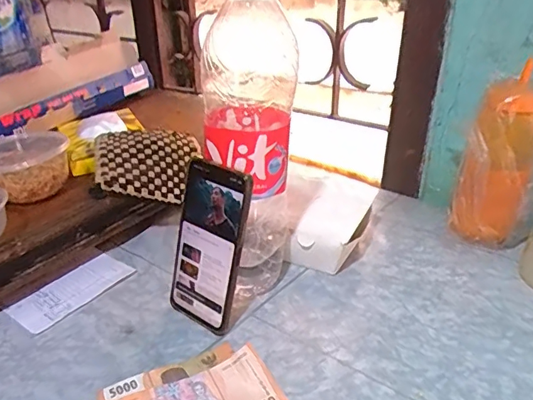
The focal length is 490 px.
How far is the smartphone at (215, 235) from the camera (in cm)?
48.8
